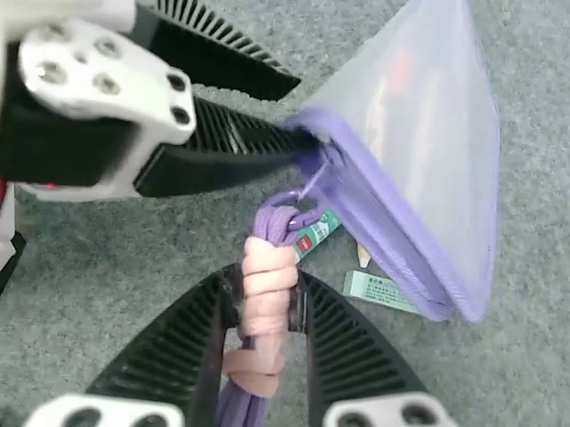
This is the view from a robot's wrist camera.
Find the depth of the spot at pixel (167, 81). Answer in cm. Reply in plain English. The distance from the camera to the spot at pixel (167, 81) is 10.6 cm.
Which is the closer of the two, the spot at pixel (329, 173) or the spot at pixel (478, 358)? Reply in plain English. Of the spot at pixel (329, 173) and the spot at pixel (478, 358), the one in front from the camera's view is the spot at pixel (329, 173).
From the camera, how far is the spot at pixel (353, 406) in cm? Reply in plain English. From the lens, the spot at pixel (353, 406) is about 7.5 cm away.
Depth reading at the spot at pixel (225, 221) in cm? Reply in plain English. The image puts the spot at pixel (225, 221) at a depth of 25.5 cm.
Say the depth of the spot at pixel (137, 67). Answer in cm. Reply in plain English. Judging by eye, the spot at pixel (137, 67) is 9.9 cm from the camera.
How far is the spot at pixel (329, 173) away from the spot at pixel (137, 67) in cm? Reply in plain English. The direct distance between the spot at pixel (329, 173) and the spot at pixel (137, 67) works out to 8.7 cm.
